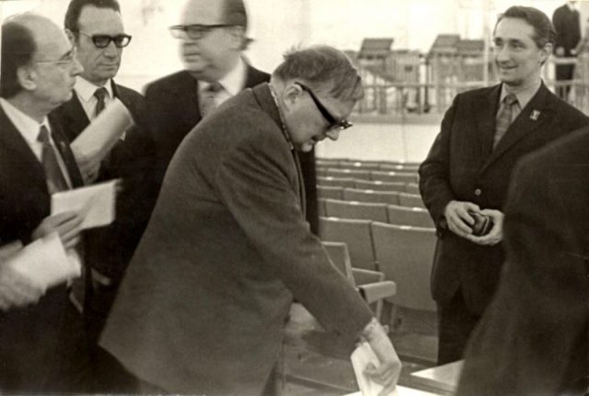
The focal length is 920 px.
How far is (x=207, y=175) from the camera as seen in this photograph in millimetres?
1946

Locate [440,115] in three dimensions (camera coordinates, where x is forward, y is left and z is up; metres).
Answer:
(2.35, -0.37, 0.21)

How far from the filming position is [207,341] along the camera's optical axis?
2178 millimetres

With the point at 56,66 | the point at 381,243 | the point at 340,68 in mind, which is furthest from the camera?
the point at 381,243

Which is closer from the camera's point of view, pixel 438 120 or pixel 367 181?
pixel 438 120

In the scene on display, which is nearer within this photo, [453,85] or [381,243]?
[453,85]

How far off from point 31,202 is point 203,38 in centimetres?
61

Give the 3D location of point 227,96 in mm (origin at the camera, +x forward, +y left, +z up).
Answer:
(2346, 170, 258)

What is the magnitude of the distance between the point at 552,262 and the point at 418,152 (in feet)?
3.35

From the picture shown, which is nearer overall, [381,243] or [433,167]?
[433,167]

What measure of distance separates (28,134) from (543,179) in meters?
1.41

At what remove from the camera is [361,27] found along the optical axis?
2.35 m

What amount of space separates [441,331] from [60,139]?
112 centimetres

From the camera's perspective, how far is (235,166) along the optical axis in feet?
6.23

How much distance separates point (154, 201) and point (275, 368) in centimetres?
57

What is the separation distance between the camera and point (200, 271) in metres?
2.15

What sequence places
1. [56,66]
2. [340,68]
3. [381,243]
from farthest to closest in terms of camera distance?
[381,243] > [56,66] > [340,68]

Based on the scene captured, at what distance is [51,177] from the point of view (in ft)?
7.72

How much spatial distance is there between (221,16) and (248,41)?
9 cm

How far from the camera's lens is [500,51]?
218 centimetres

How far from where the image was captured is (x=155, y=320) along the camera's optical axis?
2246 millimetres

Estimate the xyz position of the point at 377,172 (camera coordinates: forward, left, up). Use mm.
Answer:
(2676, -242, 75)

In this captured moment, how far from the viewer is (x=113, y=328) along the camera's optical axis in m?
2.41
